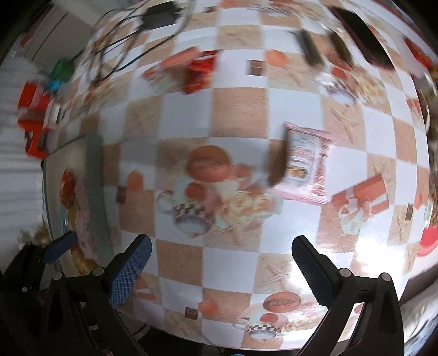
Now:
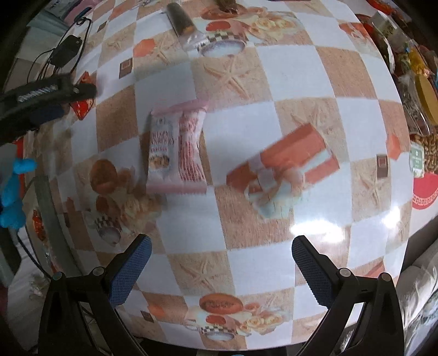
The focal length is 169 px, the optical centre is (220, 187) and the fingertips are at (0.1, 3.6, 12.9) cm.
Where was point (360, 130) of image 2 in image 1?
[403, 184]
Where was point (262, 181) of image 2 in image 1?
[350, 206]
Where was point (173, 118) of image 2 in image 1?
[314, 141]
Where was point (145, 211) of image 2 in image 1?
[255, 209]
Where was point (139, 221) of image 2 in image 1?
[243, 218]
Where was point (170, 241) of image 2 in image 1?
[269, 241]
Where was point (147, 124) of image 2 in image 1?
[280, 133]
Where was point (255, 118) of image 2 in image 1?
[355, 160]
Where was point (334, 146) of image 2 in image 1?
[389, 192]
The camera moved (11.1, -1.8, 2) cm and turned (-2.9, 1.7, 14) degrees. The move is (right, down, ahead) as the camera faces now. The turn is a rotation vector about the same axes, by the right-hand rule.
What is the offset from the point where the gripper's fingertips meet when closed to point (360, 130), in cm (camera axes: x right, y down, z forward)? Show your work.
In image 1: (403, 184)
Lens distortion: too large to triangulate
Estimated depth ≈ 11.5 cm
Right of the camera ≈ 13.7 cm
Down from the camera ≈ -5.5 cm
Offset = (right, down, depth) - fingertips = (13.7, -5.5, 11.5) - (0.1, 3.6, 12.9) = (13.6, -9.1, -1.4) cm
Between the fingers? no
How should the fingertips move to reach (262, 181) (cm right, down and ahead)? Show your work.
In image 1: (350, 206)
Lens distortion: too large to triangulate
Estimated depth ≈ 13.8 cm
Right of the camera = (x - centre x) × depth / focal length = (262 - 220) × 13.8 / 169 = 3.4 cm
Down from the camera = (y - centre y) × depth / focal length = (181 - 187) × 13.8 / 169 = -0.5 cm
Offset = (right, down, depth) - fingertips = (3.4, -0.5, 13.8) - (0.1, 3.6, 12.9) = (3.3, -4.1, 0.9) cm
Between the fingers? no
